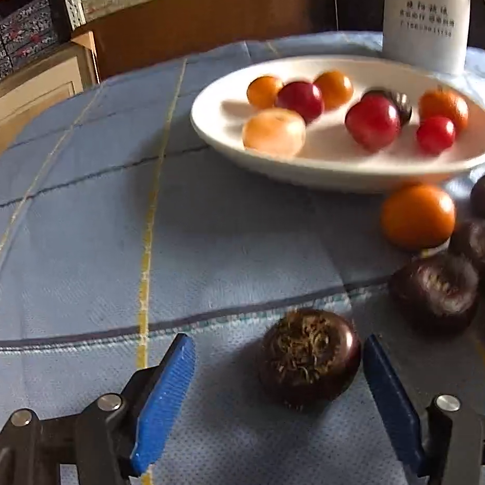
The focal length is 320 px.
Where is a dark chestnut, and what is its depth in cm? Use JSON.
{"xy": [309, 365], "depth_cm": 10.9}
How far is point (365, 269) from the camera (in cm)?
16.4
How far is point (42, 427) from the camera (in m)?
0.06
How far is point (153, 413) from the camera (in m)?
0.07
